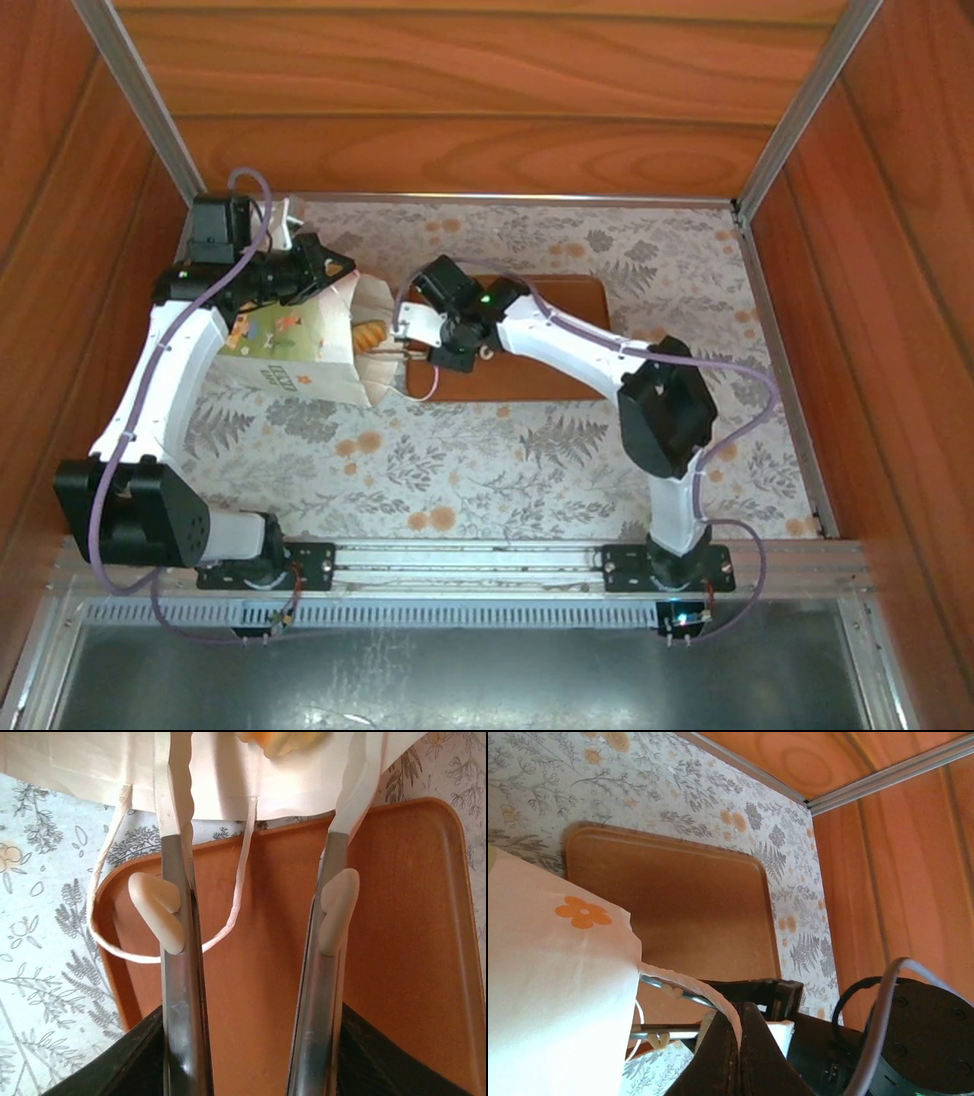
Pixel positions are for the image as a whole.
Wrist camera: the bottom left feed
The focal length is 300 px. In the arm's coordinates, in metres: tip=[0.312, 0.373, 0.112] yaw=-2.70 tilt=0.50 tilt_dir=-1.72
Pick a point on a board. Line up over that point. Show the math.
Board: pixel (402, 922)
Spot straight below the gripper: (250, 1015)
Gap right in the picture: about 0.154 m
Gap up in the picture: about 0.017 m
Picture right, in the arm's axes = (cos(yaw), sin(yaw)) = (cos(-2.70), sin(-2.70)) = (-0.904, -0.427)
Picture up, in the arm's axes = (-sin(yaw), cos(yaw)) = (0.427, -0.904)
Move = gap right * picture right + gap up * picture up = 0.154 * (-0.904, -0.427) + 0.017 * (0.427, -0.904) = (-0.132, -0.081) m
New position = tip + move = (0.312, 0.373) + (-0.132, -0.081) = (0.180, 0.292) m
Distance to move = sqrt((-0.132)^2 + (-0.081)^2) = 0.155 m
Already lined up (within 0.02 m)? 0.155 >= 0.02, so no
